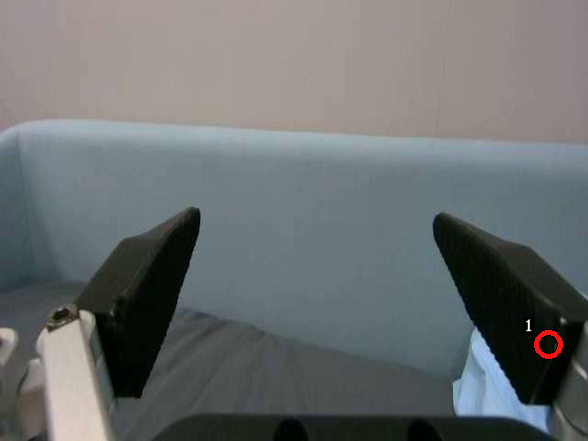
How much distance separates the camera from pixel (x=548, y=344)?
About 0.075 metres from the camera.
